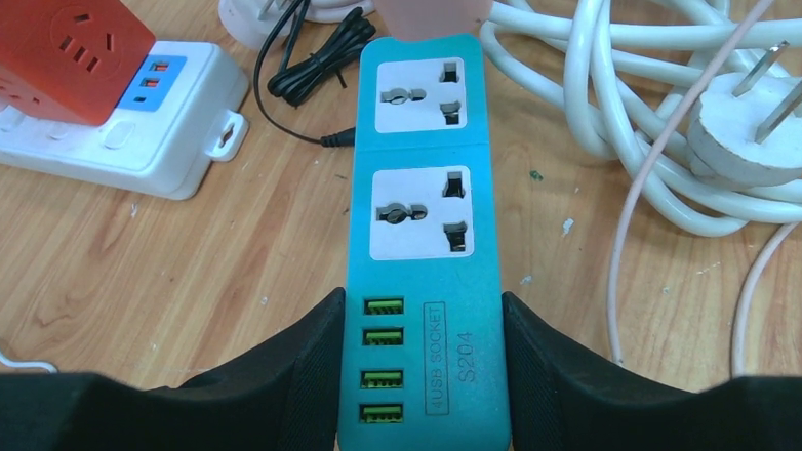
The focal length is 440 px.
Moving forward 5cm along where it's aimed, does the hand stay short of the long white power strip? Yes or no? Yes.
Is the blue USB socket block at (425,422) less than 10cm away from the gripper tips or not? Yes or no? Yes.
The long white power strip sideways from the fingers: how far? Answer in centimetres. 12.1cm left.
